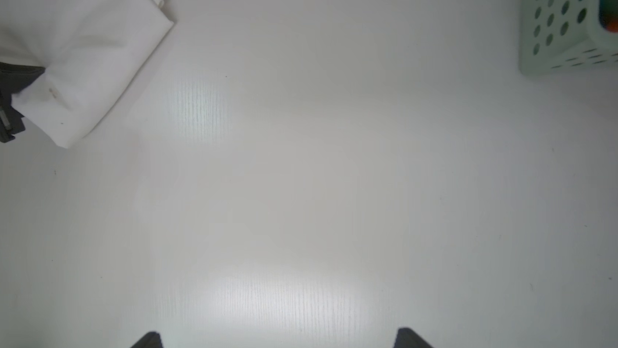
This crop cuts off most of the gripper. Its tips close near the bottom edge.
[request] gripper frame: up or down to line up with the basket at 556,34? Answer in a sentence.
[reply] In the gripper frame, pointing straight at the basket at 556,34 requires the gripper to move up.
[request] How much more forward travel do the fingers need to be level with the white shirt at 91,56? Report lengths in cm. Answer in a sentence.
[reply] Counting only the direction the gripper points, the white shirt at 91,56 is ahead of the jaw tips by 34.2 centimeters.
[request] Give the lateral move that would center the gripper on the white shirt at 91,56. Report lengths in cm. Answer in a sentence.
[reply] The lateral shift required before the jaws line up with the white shirt at 91,56 is 27.0 centimeters to the left.
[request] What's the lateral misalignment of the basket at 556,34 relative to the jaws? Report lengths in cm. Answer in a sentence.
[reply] The lateral shift required before the jaws line up with the basket at 556,34 is 22.8 centimeters to the right.
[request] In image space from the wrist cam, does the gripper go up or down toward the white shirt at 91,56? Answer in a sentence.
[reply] In the wrist camera frame, the gripper points at the white shirt at 91,56 by going up.
